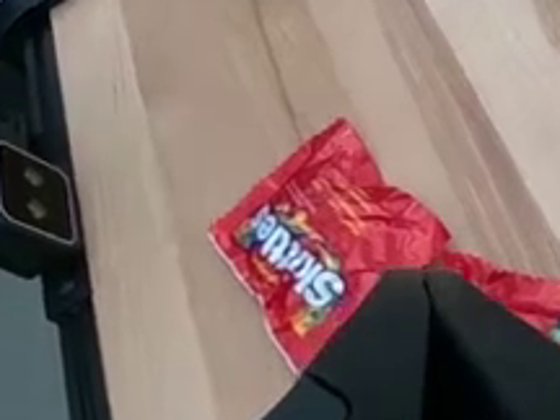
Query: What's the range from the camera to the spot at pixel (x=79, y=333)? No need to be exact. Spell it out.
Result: Thirty-seven centimetres.
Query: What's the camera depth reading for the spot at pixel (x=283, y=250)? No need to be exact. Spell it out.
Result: Thirty-two centimetres.
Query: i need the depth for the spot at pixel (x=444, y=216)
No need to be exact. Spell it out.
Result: Thirty-one centimetres.
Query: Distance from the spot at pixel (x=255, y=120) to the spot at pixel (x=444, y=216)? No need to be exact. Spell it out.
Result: Ten centimetres.
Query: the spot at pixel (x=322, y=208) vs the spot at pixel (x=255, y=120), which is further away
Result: The spot at pixel (x=255, y=120).
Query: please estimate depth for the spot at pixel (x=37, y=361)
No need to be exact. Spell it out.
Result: One hundred forty-nine centimetres.
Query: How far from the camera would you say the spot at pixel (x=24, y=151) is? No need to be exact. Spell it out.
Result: Thirty-eight centimetres.
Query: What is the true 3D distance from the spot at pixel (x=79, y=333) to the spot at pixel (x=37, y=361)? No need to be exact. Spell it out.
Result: One hundred eighteen centimetres.
